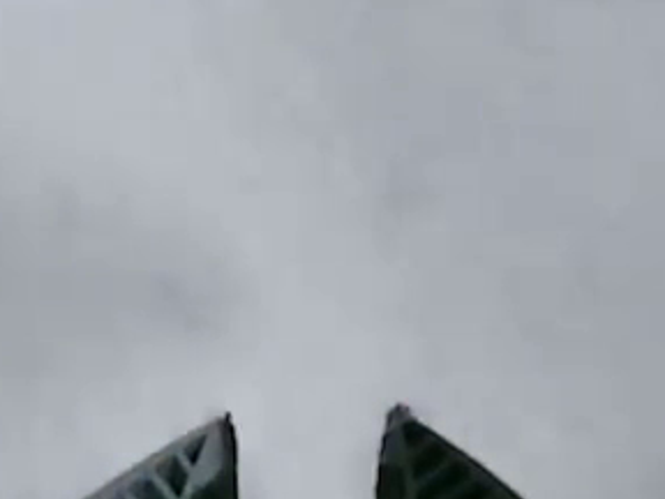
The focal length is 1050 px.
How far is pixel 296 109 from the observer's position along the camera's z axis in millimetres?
150

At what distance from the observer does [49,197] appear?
15.2 cm

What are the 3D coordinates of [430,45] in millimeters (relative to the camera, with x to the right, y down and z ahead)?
(14, -29, 149)

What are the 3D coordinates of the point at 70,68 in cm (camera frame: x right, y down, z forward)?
(-3.8, -2.6, 15.0)

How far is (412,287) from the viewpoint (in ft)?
0.506

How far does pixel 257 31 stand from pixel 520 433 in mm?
70

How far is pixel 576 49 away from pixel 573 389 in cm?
4.9

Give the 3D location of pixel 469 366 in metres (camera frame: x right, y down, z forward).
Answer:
(0.020, 0.017, 0.156)

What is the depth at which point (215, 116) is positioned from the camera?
0.151 m

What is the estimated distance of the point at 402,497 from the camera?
119 mm

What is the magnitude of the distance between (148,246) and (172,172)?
0.011 metres

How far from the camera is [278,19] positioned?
14.9cm

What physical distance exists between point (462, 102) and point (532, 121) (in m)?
0.010

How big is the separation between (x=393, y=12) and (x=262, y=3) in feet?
0.061

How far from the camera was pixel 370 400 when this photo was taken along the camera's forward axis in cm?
15.7

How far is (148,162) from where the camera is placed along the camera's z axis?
151mm

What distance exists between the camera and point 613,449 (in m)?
0.158
